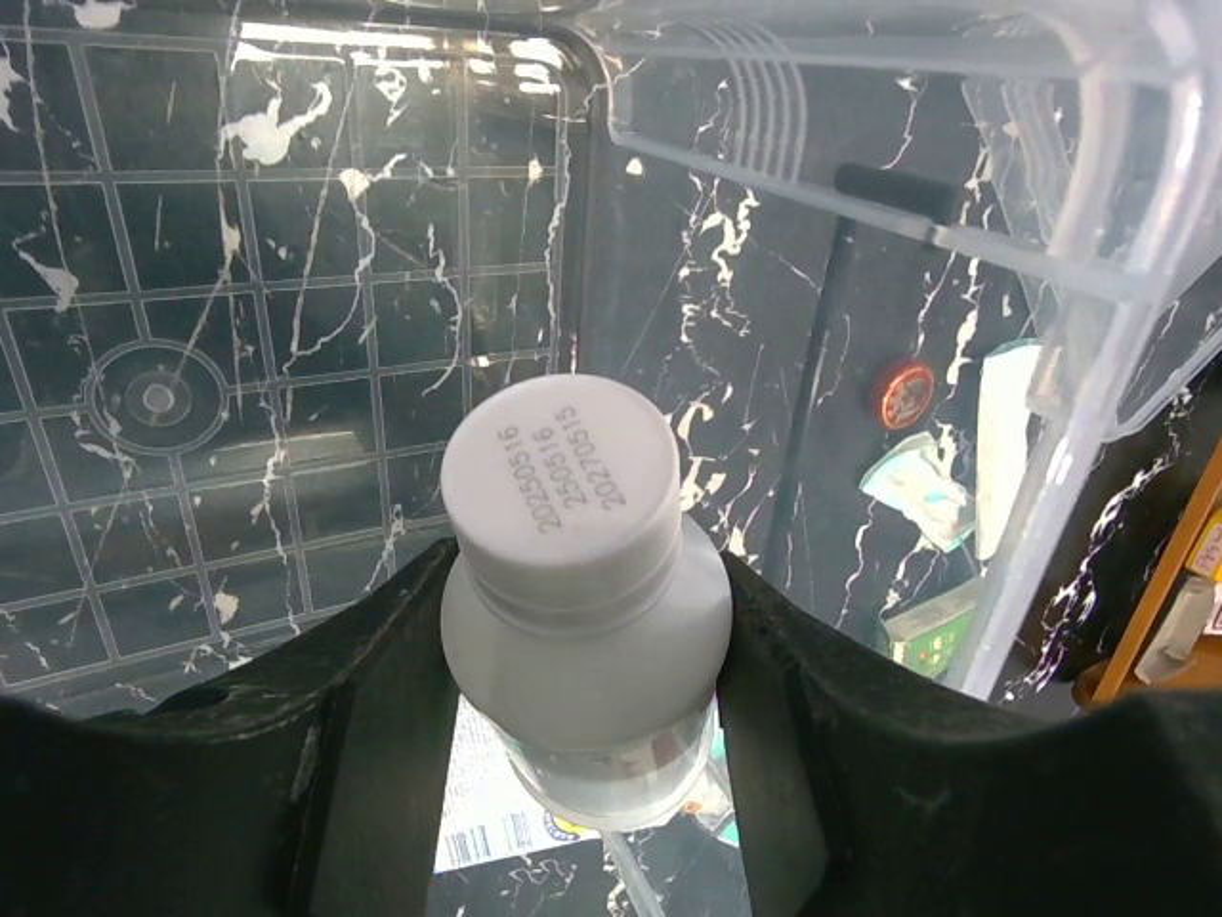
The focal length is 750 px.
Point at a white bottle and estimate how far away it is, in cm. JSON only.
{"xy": [587, 597], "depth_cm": 9.5}
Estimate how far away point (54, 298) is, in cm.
13.8
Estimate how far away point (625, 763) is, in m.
0.12
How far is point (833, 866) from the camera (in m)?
0.07
